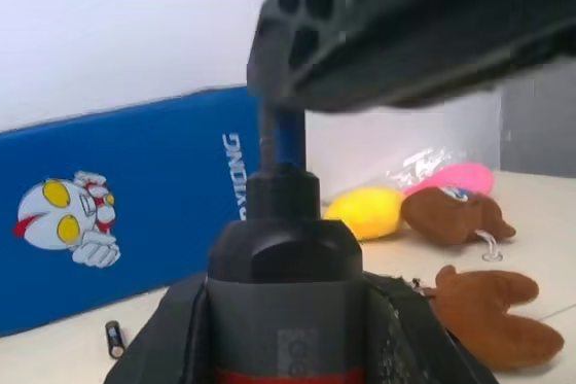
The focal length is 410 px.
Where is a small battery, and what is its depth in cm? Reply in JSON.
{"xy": [113, 329], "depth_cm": 35.5}
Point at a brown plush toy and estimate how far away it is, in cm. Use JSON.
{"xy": [471, 302], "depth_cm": 23.7}
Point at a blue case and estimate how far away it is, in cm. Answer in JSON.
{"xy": [51, 221], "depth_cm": 39.5}
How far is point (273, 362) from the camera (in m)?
0.079
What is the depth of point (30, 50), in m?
0.478
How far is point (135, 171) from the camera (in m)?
0.414
